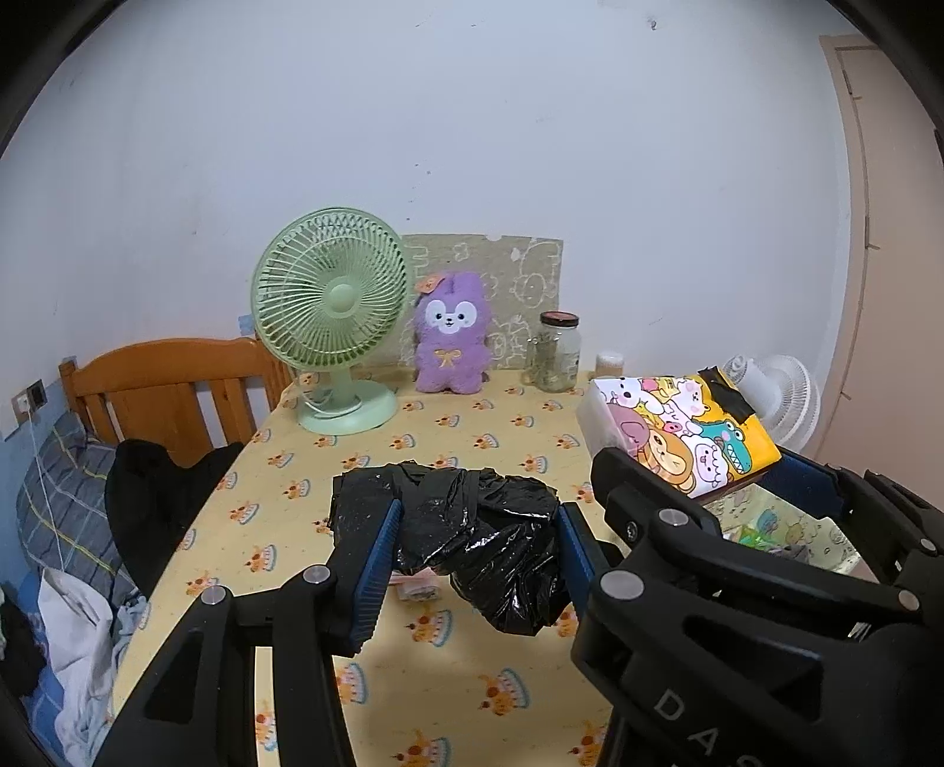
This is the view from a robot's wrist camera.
- I want to know how far the purple plush toy is from the camera. Reply in plain English.
- The z-distance from the camera to the purple plush toy is 61.6 centimeters.
- Edge to edge, how wide is the purple plush toy? Reply in plain English.
- The purple plush toy measures 12.1 centimeters across.
- How far back from the lens is the black plastic bag? Reply in plain English.
- The z-distance from the camera to the black plastic bag is 10.7 centimeters.
- depth from camera for the green desk fan
Reply in plain English.
- The estimated depth of the green desk fan from the camera is 38.4 centimeters.
